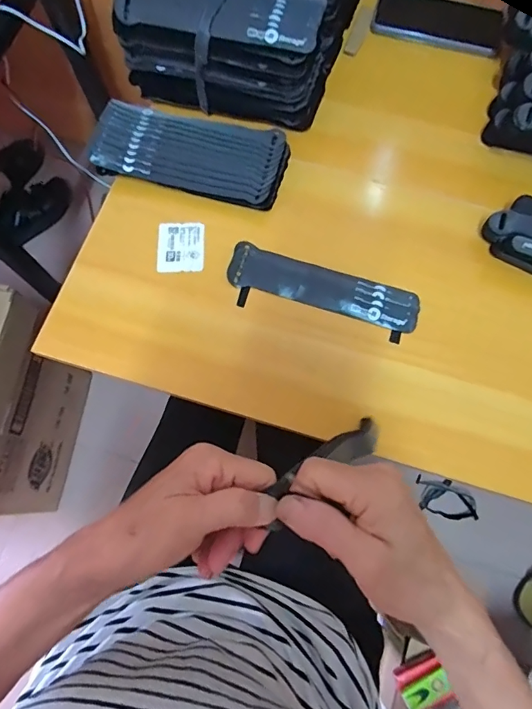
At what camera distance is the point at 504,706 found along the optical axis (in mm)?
241

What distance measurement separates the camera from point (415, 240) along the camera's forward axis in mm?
507

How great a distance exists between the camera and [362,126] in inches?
21.42

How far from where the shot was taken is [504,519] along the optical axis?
2.799 feet

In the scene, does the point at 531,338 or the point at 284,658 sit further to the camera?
the point at 531,338

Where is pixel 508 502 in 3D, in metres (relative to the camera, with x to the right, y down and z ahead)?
(0.451, 0.275, 0.847)

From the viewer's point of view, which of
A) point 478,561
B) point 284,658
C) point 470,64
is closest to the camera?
point 284,658

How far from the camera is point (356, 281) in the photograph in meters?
0.475

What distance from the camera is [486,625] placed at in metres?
0.242

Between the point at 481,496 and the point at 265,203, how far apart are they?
27.83 inches

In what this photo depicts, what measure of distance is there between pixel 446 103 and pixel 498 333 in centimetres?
29.6

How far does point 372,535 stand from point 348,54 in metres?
0.582

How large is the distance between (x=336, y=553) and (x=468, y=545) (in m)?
0.756

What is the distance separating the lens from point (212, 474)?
0.254 m

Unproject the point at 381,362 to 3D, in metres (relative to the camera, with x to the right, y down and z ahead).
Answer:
(0.114, 0.007, 0.451)

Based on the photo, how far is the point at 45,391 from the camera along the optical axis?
793 mm

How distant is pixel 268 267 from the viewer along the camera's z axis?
1.593 feet

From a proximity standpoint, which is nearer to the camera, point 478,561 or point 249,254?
point 249,254

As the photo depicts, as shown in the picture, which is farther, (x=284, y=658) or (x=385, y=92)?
(x=385, y=92)

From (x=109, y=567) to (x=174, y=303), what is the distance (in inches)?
11.30

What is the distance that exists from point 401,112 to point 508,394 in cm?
35.9

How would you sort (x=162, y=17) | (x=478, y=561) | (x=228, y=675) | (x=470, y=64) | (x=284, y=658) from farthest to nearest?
(x=478, y=561) → (x=470, y=64) → (x=162, y=17) → (x=284, y=658) → (x=228, y=675)

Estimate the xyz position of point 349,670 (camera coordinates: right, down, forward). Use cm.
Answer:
(7.3, 27.5, 40.2)
